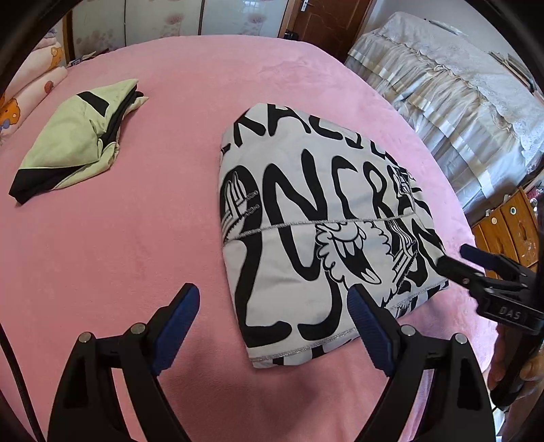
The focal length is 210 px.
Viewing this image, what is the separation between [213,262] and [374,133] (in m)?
0.448

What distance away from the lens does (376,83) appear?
91.8 cm

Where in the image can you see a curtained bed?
(459,109)

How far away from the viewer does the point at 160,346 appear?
63 millimetres

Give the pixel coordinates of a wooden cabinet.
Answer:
(503, 224)

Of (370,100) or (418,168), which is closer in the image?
(418,168)

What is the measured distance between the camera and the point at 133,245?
7.77 inches

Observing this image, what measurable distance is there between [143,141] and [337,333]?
0.379 m

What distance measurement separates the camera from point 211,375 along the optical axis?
0.517ft

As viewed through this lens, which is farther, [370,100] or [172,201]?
[370,100]

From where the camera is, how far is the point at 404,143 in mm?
430

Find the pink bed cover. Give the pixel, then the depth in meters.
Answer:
(136, 238), 0.202 meters

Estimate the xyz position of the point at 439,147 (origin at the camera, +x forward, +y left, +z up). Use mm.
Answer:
(694, -806, 403)

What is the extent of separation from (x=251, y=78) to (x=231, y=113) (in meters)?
0.217

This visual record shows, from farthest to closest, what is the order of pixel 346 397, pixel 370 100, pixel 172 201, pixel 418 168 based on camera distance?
pixel 370 100
pixel 418 168
pixel 172 201
pixel 346 397

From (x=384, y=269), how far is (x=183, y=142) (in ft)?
1.097

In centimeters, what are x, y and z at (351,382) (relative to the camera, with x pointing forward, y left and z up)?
(16.7, -8.5, -16.1)

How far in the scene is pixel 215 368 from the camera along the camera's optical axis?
162 mm

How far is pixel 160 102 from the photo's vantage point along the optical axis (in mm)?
334

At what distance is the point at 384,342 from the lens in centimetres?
6.4
